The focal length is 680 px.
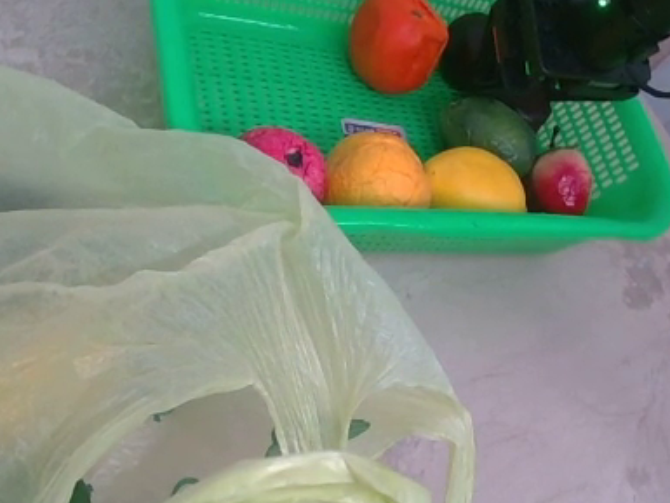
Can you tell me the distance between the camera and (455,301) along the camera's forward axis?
48.4cm

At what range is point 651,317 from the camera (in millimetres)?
568

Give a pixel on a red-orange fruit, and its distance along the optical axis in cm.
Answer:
(399,39), 50.1 cm

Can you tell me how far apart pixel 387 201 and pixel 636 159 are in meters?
0.228

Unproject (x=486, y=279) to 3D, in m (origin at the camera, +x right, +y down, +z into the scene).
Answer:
(0.114, 0.021, 0.508)

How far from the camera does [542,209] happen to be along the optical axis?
20.85 inches

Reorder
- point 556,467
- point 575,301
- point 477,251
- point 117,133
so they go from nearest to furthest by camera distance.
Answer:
1. point 117,133
2. point 556,467
3. point 477,251
4. point 575,301

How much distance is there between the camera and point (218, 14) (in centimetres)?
50.8

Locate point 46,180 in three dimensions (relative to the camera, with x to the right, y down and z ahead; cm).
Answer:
(-13.5, -3.3, 32.4)

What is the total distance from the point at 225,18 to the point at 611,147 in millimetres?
313

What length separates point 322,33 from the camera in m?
0.545

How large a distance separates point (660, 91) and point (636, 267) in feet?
0.857

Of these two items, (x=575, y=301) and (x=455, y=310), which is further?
(x=575, y=301)

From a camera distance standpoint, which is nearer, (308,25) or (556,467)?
(556,467)

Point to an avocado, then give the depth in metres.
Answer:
(493, 131), 0.503 metres

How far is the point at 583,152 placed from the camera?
1.816 ft

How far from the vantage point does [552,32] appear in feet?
1.500

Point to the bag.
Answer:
(79,387)

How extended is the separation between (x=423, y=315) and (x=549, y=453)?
0.423 feet

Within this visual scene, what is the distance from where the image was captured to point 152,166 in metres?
0.298
